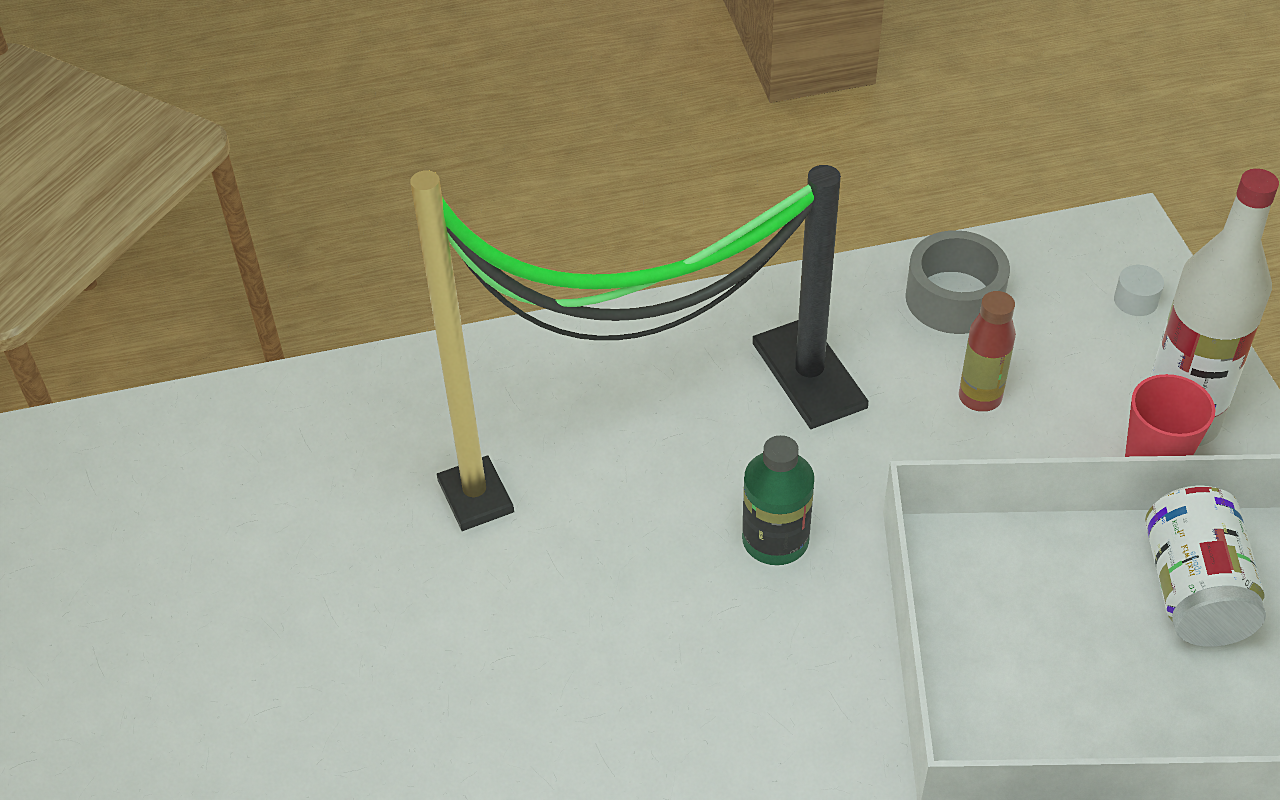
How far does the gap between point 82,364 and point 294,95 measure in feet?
2.193

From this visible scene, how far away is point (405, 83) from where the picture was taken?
300.6 cm

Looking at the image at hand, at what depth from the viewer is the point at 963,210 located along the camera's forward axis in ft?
9.062

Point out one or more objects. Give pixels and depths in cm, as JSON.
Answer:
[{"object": "bottle", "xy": [1221, 300], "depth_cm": 146.5}]

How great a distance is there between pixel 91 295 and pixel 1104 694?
5.954 feet

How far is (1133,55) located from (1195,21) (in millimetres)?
158

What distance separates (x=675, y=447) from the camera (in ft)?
5.327

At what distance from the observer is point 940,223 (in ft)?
9.003

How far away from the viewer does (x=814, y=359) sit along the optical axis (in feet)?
5.372

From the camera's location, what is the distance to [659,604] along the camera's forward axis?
1509mm

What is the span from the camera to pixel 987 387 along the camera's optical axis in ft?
5.301

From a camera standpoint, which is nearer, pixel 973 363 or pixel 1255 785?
pixel 1255 785

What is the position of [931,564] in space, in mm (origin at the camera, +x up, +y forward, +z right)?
(-147, 1526, 260)

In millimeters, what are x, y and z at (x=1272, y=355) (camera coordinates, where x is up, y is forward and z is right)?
(66, 2544, 939)

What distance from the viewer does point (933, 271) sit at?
5.770 ft

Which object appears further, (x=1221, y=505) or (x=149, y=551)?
(x=149, y=551)

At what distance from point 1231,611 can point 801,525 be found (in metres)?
0.363

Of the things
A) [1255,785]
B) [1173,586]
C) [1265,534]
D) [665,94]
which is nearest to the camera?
[1255,785]
